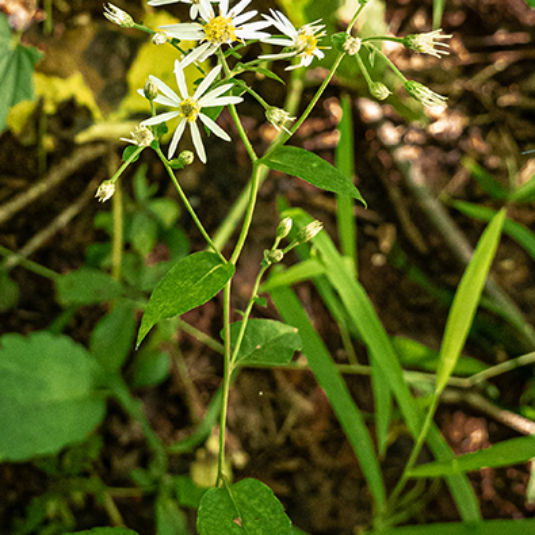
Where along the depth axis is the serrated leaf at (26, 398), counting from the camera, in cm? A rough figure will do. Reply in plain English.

Looks like 24 cm.

